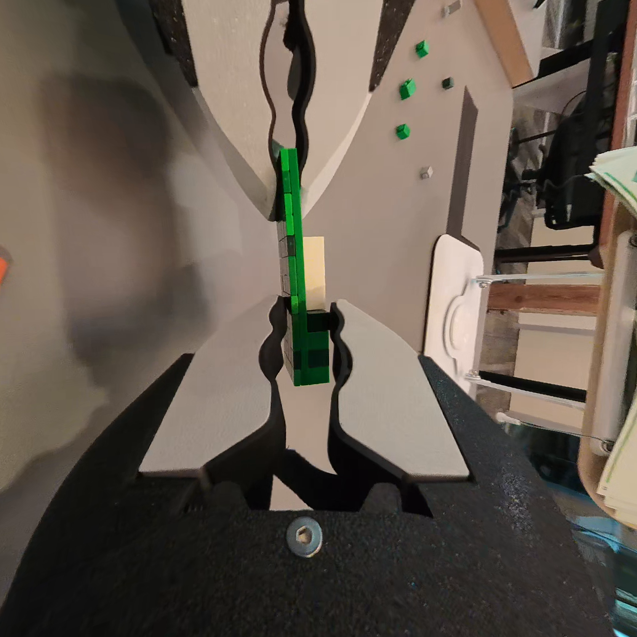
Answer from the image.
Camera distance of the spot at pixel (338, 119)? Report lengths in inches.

4.6in

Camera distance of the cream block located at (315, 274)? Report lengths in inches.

5.3in

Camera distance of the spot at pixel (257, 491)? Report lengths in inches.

8.3in

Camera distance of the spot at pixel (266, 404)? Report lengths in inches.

3.0in

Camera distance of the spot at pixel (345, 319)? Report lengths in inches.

4.3in

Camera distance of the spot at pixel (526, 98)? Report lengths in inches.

82.3in

